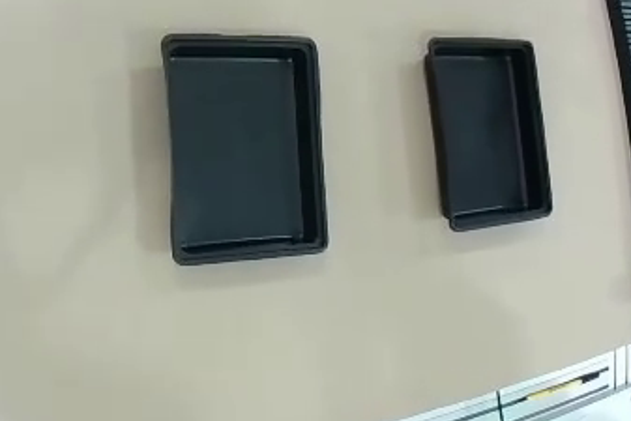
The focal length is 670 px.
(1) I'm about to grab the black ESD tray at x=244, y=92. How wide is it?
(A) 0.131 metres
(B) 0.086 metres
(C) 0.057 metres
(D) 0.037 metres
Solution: (A) 0.131 metres
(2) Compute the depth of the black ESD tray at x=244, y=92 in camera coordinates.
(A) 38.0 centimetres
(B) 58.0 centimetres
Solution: (B) 58.0 centimetres
